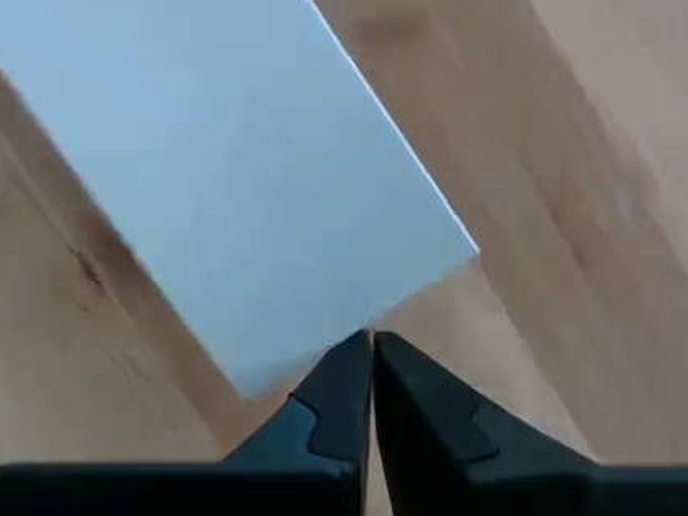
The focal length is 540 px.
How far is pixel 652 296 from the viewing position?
0.471 feet

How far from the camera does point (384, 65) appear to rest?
0.137 metres

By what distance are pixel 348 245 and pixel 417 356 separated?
2.4 cm

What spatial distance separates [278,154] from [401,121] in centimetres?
5.2

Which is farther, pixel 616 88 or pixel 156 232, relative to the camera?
pixel 616 88

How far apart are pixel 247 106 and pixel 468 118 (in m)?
0.066

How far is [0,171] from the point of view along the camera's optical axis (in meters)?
0.143

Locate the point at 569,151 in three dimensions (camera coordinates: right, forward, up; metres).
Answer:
(0.058, 0.139, 0.027)

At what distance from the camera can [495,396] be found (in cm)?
14.8

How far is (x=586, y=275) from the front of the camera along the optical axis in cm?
14.3

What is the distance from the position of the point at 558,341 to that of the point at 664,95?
68mm

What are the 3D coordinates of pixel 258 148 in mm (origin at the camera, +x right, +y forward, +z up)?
(-16, 97, 20)

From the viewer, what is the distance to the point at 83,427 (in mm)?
153

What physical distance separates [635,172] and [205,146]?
0.356 feet

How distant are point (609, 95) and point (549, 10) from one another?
26 millimetres

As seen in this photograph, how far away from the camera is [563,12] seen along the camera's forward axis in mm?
134

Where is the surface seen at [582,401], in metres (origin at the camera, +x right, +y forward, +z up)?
(0.065, 0.148, -0.039)

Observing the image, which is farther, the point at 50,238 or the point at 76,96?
the point at 50,238

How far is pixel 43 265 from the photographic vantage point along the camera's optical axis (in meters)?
0.146

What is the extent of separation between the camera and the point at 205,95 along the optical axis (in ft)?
0.313

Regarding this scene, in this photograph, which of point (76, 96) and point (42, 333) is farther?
point (42, 333)
